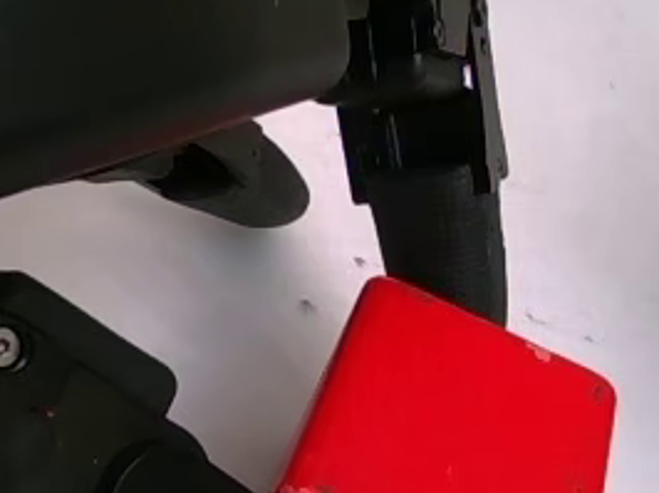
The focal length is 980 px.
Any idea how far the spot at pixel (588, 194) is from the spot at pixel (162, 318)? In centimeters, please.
15.0 centimeters

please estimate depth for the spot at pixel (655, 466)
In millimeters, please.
223 millimeters

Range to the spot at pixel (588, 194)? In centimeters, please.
29.5 centimeters

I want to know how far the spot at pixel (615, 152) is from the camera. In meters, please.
0.320 meters

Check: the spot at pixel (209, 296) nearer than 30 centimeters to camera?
Yep

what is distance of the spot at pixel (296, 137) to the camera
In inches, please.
10.4 inches

